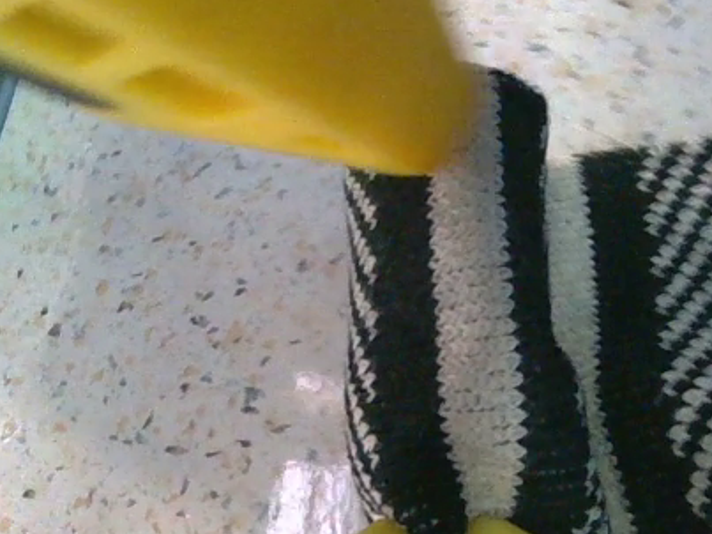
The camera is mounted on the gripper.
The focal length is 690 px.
Depth comparison between the point at 649,437 and the point at 242,471: which is farther?
Answer: The point at 242,471
Please tell me the depth of the point at 481,421 as seen from the camera. Write numbers in words.
Answer: Three inches
Can you estimate how far the point at 242,471 is from the point at 520,184? Write numbers in words.
Answer: Three inches
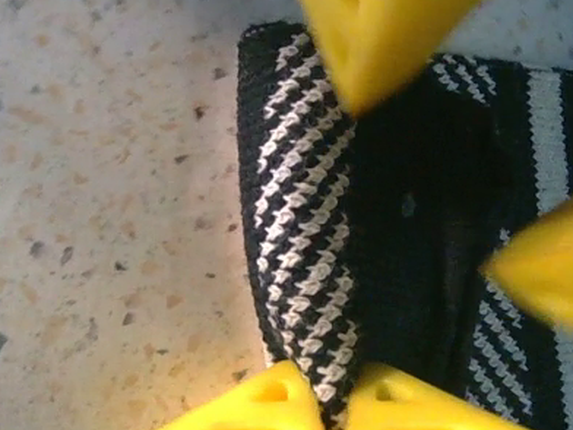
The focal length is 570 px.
Depth comparison between the point at 543,369 and the point at 399,381: which is farther?
Answer: The point at 543,369
Please tell me the depth of the point at 59,70 as seen from the camera. Write numbers in words.
Answer: Four inches
Can you estimate how far the point at 265,341 is from the point at 122,242? Write numbers in words.
Answer: One inch
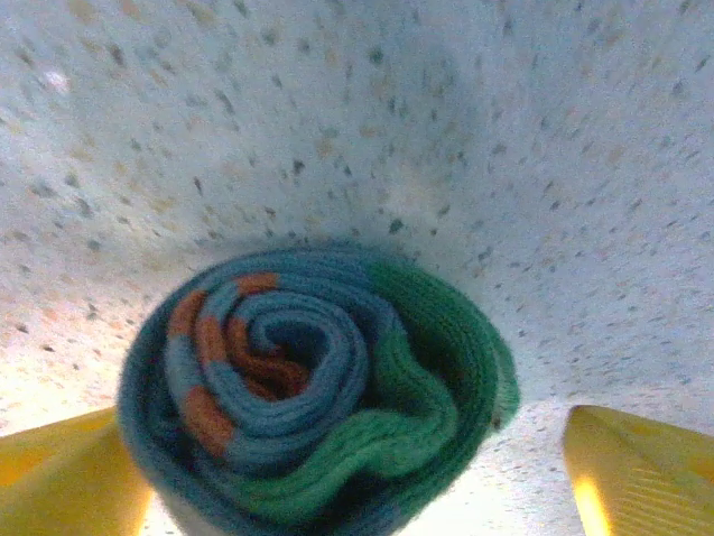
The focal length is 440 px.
Depth comparison between the point at 193,188 and the point at 667,462: which is farther?
Answer: The point at 193,188
Please tell me the depth of the point at 650,167 as seen from the camera. Write numbers in words.
Answer: Four inches
Can you estimate how far the point at 393,508 is from the point at 443,146? Write numbers in words.
Answer: Three inches
